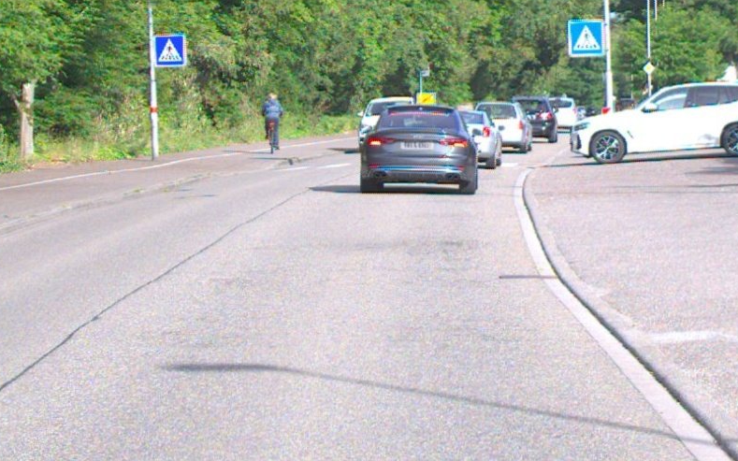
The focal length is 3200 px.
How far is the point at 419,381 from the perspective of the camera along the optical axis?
17.1 meters

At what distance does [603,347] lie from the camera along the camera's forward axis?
19.7m

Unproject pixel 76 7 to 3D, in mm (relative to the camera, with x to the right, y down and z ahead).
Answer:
(-6655, -5054, 72658)

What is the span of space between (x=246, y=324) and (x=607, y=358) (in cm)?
375

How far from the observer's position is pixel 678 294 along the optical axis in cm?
2424

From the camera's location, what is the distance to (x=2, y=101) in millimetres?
70178

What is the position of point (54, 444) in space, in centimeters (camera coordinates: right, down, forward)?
(-141, 95, 1438)

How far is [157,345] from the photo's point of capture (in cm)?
2015

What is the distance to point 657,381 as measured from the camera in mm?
17164

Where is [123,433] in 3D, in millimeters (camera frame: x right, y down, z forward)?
(-1135, 932, 14835)

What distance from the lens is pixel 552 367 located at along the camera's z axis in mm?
18163

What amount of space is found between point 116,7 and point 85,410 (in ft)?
201

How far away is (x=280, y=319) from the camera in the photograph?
72.4 ft

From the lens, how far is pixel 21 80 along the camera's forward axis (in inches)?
2772
